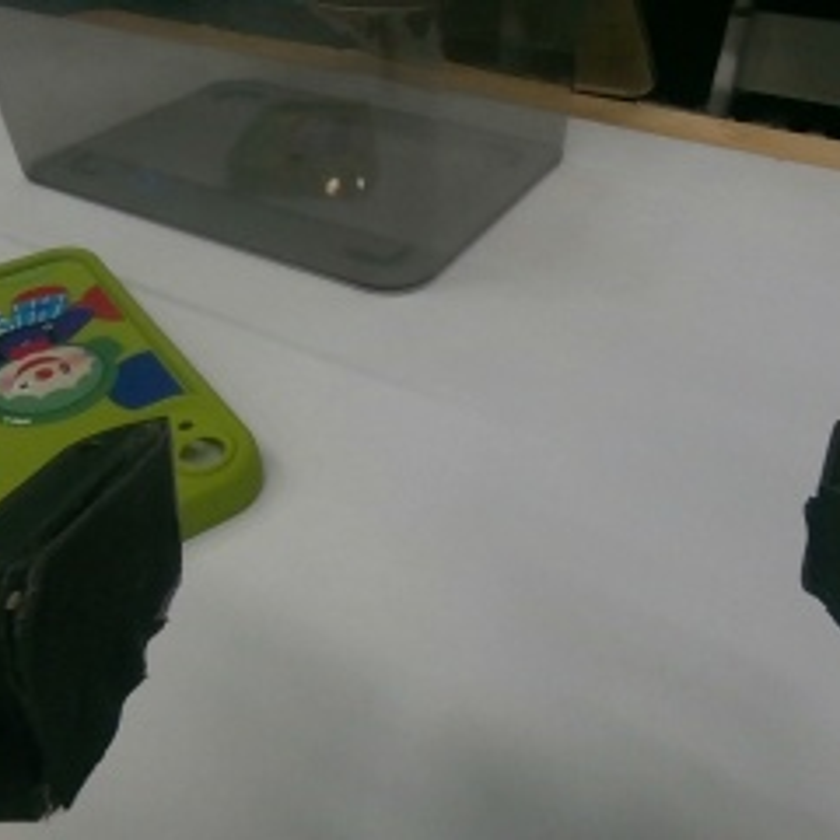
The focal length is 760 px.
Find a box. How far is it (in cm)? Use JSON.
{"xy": [327, 131], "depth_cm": 25.3}
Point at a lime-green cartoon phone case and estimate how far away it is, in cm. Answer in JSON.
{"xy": [36, 362], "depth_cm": 23.9}
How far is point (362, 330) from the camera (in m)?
0.269
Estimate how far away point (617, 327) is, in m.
0.271
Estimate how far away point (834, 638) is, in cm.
17.7
